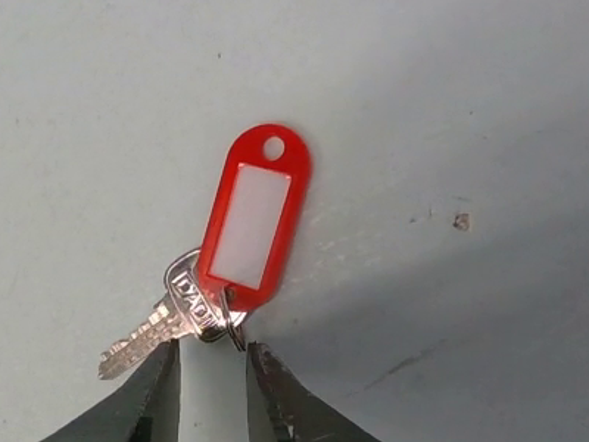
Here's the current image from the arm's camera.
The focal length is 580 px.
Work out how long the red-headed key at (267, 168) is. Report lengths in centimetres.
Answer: 4.8 cm
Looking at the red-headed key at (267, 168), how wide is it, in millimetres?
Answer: 22 mm
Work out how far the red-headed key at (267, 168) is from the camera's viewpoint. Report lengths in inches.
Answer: 5.8 in
